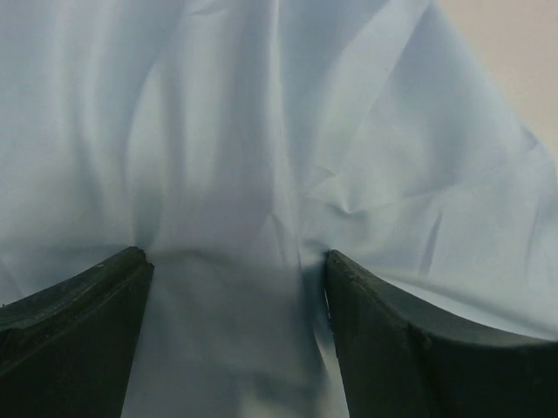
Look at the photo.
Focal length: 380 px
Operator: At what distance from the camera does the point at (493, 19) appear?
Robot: 18.5 cm
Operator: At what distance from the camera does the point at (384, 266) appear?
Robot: 15.0 cm
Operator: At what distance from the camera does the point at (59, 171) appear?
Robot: 13.6 cm
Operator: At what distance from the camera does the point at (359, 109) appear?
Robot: 15.6 cm
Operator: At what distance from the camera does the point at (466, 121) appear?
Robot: 16.2 cm
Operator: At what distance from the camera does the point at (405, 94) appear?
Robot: 16.2 cm
